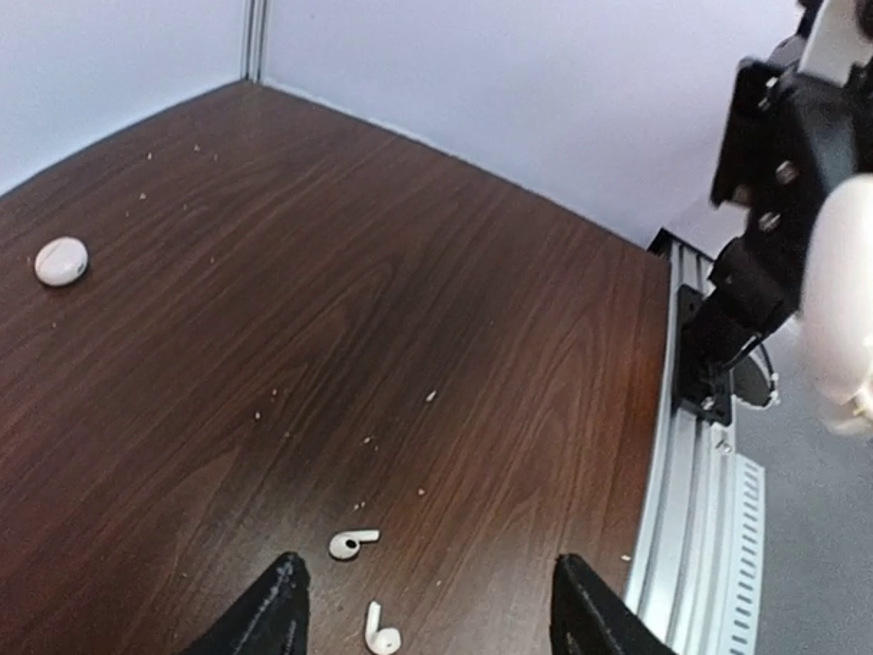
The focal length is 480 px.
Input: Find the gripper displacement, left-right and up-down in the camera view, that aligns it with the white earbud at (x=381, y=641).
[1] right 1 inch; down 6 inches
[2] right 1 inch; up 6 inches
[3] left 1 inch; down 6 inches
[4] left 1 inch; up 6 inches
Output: 3
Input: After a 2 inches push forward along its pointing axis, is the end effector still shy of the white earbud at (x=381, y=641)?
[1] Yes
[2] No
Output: 1
